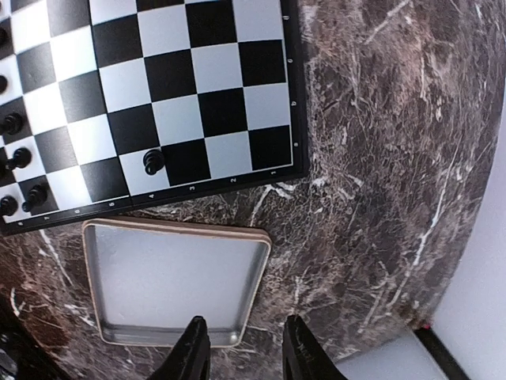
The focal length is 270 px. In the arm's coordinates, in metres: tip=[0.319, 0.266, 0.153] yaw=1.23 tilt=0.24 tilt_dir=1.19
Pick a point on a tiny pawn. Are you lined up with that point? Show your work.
Tiny pawn: at (21, 157)
Going straight down, the gripper lands at: (207, 191)
Error right in the picture ≈ -0.137 m
Error up in the picture ≈ 0.046 m
Picture right, in the arm's axes = (cos(yaw), sin(yaw)) = (cos(1.23), sin(1.23)) = (0.334, 0.942)
Picture up, in the arm's axes = (-sin(yaw), cos(yaw)) = (-0.942, 0.334)
Move = error right × picture right + error up × picture up = -0.137 × (0.334, 0.942) + 0.046 × (-0.942, 0.334) = (-0.089, -0.114) m
Goal = tip + move = (0.319, 0.266) + (-0.089, -0.114) = (0.230, 0.152) m
Distance to move = √((-0.089)² + (-0.114)²) = 0.145 m
Lined up (within 0.02 m)? 0.145 ≥ 0.02, so no
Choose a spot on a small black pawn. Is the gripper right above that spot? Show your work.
Small black pawn: at (153, 160)
Going straight down, the gripper lands at: (207, 191)
Error right in the picture ≈ -0.037 m
Error up in the picture ≈ 0.028 m
Picture right, in the arm's axes = (cos(yaw), sin(yaw)) = (cos(1.23), sin(1.23)) = (0.334, 0.942)
Picture up, in the arm's axes = (-sin(yaw), cos(yaw)) = (-0.942, 0.334)
Move = error right × picture right + error up × picture up = -0.037 × (0.334, 0.942) + 0.028 × (-0.942, 0.334) = (-0.039, -0.026) m
Goal = tip + move = (0.319, 0.266) + (-0.039, -0.026) = (0.280, 0.240) m
Distance to move = √((-0.039)² + (-0.026)²) = 0.047 m
Lined up (within 0.02 m)? 0.047 ≥ 0.02, so no
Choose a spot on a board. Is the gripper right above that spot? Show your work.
Board: at (192, 81)
Going straight down, the gripper lands at: (207, 191)
Error right in the picture ≈ -0.006 m
Error up in the picture ≈ 0.080 m
Picture right, in the arm's axes = (cos(yaw), sin(yaw)) = (cos(1.23), sin(1.23)) = (0.334, 0.942)
Picture up, in the arm's axes = (-sin(yaw), cos(yaw)) = (-0.942, 0.334)
Move = error right × picture right + error up × picture up = -0.006 × (0.334, 0.942) + 0.080 × (-0.942, 0.334) = (-0.077, 0.021) m
Goal = tip + move = (0.319, 0.266) + (-0.077, 0.021) = (0.242, 0.287) m
Distance to move = √((-0.077)² + 0.021²) = 0.080 m
Lined up (within 0.02 m)? 0.080 ≥ 0.02, so no
